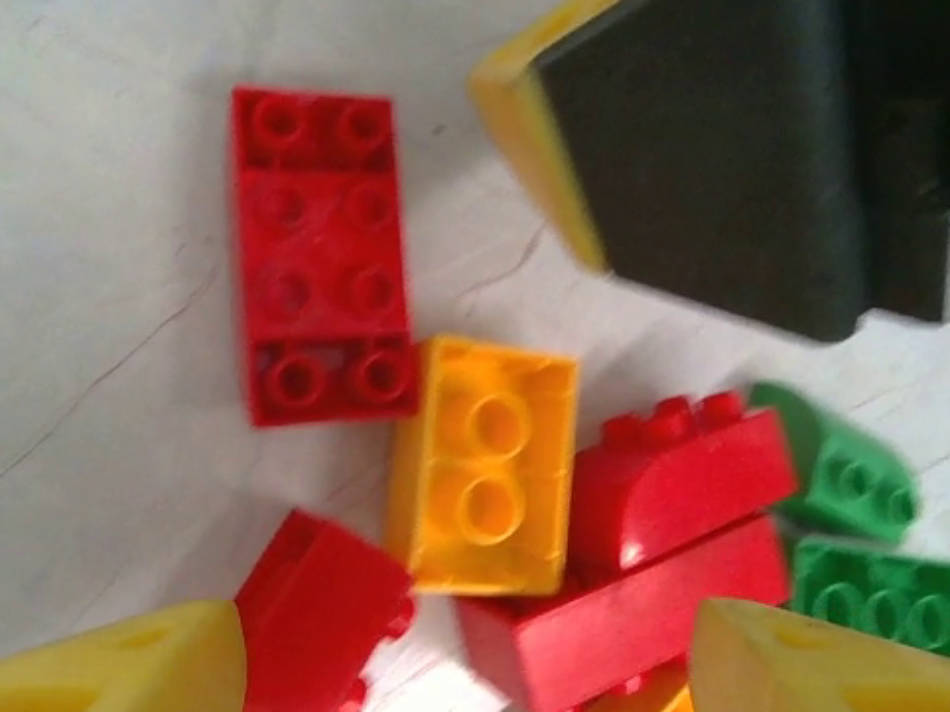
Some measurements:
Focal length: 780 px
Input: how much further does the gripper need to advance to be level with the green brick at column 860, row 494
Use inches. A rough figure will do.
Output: 3 in
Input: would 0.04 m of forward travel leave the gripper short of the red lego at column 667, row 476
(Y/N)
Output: Y
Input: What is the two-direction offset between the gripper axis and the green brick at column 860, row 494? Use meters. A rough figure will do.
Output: Right: 0.10 m and down: 0.04 m
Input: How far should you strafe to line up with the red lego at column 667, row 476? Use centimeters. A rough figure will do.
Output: Right: 4 cm
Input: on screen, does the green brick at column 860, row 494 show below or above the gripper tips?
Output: Above
